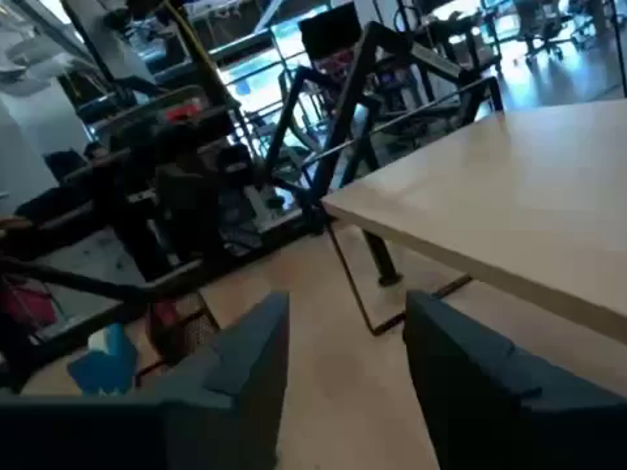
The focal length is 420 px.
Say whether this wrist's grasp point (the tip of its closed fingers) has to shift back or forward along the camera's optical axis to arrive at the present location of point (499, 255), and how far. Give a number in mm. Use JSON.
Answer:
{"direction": "forward", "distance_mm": 70}

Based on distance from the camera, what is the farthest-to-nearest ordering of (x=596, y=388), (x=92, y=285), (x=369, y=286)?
(x=92, y=285) > (x=369, y=286) > (x=596, y=388)

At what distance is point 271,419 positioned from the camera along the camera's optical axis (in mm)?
81

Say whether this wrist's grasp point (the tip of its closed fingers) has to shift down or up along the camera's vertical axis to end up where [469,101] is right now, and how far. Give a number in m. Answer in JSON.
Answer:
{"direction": "up", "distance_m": 0.147}

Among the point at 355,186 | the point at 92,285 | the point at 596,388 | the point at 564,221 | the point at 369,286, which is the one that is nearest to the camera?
the point at 596,388

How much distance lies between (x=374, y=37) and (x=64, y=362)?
2.156 ft

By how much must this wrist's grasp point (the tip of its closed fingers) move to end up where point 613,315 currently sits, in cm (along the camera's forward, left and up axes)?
(2.0, -8.3, -0.6)

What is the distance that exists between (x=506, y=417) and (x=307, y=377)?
34.5cm

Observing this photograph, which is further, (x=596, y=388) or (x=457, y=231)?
(x=457, y=231)

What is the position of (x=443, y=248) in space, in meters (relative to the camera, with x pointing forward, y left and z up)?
(0.204, -0.062, -0.007)

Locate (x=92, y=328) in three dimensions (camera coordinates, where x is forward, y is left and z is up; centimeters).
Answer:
(72.6, 38.7, -16.3)

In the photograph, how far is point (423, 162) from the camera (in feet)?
1.135

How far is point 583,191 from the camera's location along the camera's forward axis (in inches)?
7.87

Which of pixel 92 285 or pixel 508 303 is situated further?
pixel 92 285

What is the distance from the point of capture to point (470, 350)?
2.85 inches

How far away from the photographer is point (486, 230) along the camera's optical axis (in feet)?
0.655

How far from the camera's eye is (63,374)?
2.049 ft

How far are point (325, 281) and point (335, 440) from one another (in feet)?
0.844

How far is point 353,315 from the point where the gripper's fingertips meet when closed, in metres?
0.352

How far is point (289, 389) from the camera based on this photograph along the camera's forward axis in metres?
0.386

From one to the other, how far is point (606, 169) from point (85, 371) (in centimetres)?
52.6

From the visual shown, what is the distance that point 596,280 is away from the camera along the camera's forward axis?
143mm

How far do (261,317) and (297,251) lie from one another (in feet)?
1.966

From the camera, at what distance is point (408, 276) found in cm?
48.3

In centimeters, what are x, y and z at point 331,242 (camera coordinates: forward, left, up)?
(66.4, -2.7, -1.1)

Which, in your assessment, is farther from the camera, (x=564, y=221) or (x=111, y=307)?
(x=111, y=307)

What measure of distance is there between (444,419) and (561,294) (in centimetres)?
8.9
